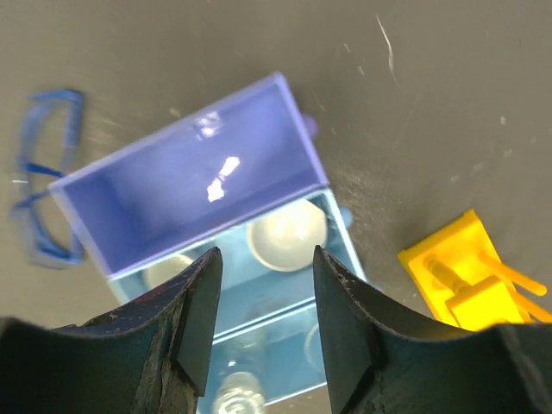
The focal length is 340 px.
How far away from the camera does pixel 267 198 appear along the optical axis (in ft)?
0.82

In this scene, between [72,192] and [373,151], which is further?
[373,151]

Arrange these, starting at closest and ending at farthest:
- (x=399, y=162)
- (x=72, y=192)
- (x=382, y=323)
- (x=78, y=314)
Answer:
(x=382, y=323)
(x=72, y=192)
(x=399, y=162)
(x=78, y=314)

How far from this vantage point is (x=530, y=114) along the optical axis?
11.22 inches

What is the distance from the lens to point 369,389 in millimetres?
67

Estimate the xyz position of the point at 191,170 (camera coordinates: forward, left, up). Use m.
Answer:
(0.290, 0.072, 0.034)

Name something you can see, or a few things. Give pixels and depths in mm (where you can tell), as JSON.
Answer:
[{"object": "tray", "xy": [190, 181], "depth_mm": 292}, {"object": "dish", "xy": [289, 234], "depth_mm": 284}, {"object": "beaker", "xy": [242, 397]}]

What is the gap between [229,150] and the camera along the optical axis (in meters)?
0.29

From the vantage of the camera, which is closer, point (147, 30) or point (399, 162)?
point (147, 30)

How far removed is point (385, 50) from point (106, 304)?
0.34m

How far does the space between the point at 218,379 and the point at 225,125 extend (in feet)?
0.68

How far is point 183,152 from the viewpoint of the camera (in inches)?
11.25

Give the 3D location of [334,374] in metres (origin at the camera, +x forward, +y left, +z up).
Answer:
(0.101, -0.017, -0.050)

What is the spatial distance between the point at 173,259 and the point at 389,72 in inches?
9.10

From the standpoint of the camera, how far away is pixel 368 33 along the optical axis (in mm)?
267

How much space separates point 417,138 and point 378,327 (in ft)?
0.85

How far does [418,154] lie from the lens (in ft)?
0.96

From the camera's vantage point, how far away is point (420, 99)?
281 millimetres
